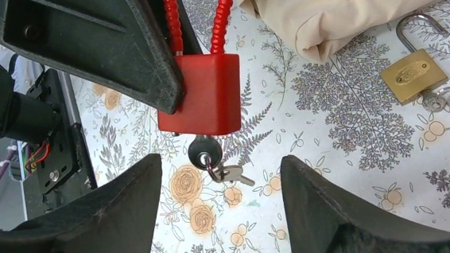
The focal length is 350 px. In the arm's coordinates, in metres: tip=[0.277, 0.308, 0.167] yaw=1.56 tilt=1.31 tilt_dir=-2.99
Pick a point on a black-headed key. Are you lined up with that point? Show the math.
Black-headed key: at (204, 151)
Spot straight below the gripper: (220, 162)
Error right in the image ≈ -0.002 m
Error up in the image ≈ 0.002 m
Image right, in the arm's axes = (cos(yaw), sin(yaw)) = (cos(1.56), sin(1.56)) = (0.011, 1.000)
Image up, in the arm's axes = (-sin(yaw), cos(yaw)) = (-1.000, 0.011)
Move = error right × image right + error up × image up = -0.002 × (0.011, 1.000) + 0.002 × (-1.000, 0.011) = (-0.002, -0.002) m
New position = tip + move = (0.277, 0.308) + (-0.002, -0.002) = (0.275, 0.306) m
Distance to move = √((-0.002)² + (-0.002)²) = 0.003 m
Lined up (within 0.02 m)? 0.003 < 0.02, so yes
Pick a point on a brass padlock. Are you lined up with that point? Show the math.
Brass padlock: at (410, 75)
Spot straight below the gripper: (220, 162)
Error right in the image ≈ 0.081 m
Error up in the image ≈ 0.091 m
Image right, in the arm's axes = (cos(yaw), sin(yaw)) = (cos(1.56), sin(1.56)) = (0.011, 1.000)
Image up, in the arm's axes = (-sin(yaw), cos(yaw)) = (-1.000, 0.011)
Move = error right × image right + error up × image up = 0.081 × (0.011, 1.000) + 0.091 × (-1.000, 0.011) = (-0.090, 0.082) m
New position = tip + move = (0.277, 0.308) + (-0.090, 0.082) = (0.187, 0.390) m
Distance to move = √((-0.090)² + 0.082²) = 0.122 m
Lined up (within 0.02 m)? 0.122 ≥ 0.02, so no
